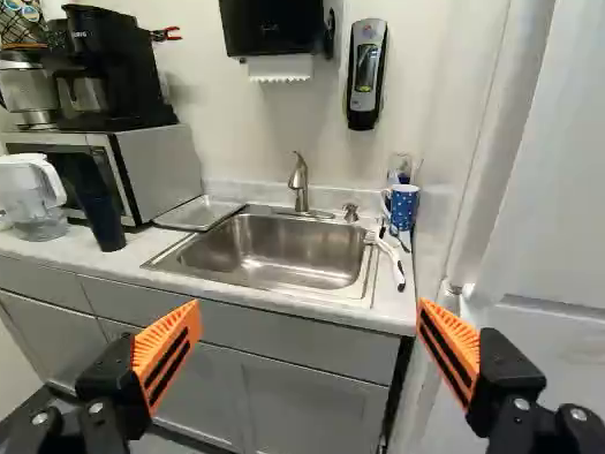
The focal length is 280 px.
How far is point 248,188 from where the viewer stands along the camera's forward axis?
1.135 meters

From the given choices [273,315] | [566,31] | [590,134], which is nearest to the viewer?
[566,31]

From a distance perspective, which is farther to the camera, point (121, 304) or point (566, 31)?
point (121, 304)

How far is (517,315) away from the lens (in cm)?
31.2

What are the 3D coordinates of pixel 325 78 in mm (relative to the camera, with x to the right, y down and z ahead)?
(76, -484, 925)

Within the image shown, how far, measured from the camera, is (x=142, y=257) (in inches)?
30.02

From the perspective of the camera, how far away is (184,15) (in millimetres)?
966

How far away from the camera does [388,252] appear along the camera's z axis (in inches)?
29.10

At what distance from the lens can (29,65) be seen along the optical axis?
848 mm

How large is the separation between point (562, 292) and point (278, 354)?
1.799 ft

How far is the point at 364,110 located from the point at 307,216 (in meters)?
0.386

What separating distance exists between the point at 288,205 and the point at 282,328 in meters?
0.582

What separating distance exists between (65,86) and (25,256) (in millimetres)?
526

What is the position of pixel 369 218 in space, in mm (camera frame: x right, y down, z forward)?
(238, -29, 973)

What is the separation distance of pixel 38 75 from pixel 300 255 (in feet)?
3.310

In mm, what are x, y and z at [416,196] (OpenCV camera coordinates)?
(353, -93, 846)

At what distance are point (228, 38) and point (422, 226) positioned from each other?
2.305 ft

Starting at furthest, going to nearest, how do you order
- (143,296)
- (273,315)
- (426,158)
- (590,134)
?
1. (426,158)
2. (143,296)
3. (273,315)
4. (590,134)

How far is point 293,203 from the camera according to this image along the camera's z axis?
1.100 m

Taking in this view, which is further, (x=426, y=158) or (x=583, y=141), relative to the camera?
(x=426, y=158)

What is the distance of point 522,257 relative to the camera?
0.941ft

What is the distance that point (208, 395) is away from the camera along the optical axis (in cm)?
78.8

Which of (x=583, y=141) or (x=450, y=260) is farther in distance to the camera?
(x=450, y=260)
